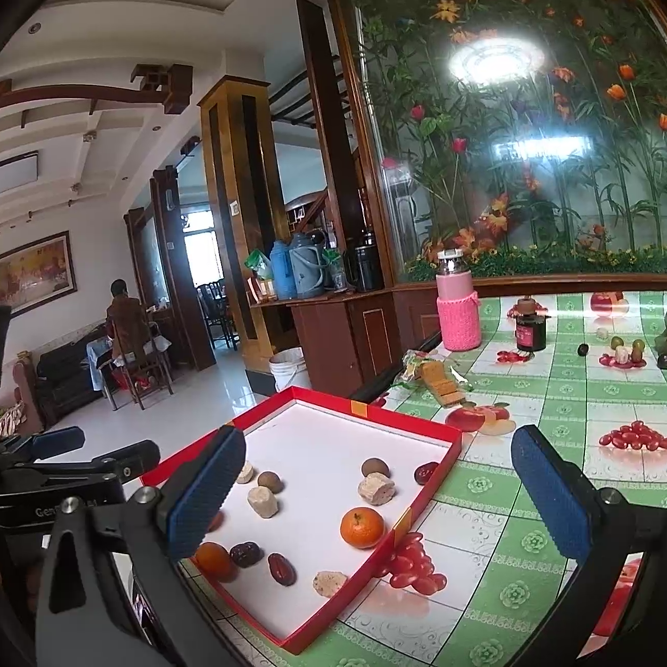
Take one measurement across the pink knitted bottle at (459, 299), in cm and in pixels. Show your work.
True span ≈ 7.6 cm
Endpoints: (436, 302), (477, 298)
Span in pixels = √((477 − 436)² + (302 − 298)²) = 41 px
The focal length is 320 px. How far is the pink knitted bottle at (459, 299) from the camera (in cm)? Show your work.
Depth = focal length × true span / span in pixels = 320 × 7.6 / 41 = 59.3 cm
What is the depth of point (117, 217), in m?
3.370
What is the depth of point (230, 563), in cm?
18.2
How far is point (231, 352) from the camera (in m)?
3.812
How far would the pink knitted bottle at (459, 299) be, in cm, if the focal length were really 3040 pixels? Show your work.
Depth = focal length × true span / span in pixels = 3040 × 7.6 / 41 = 563.5 cm
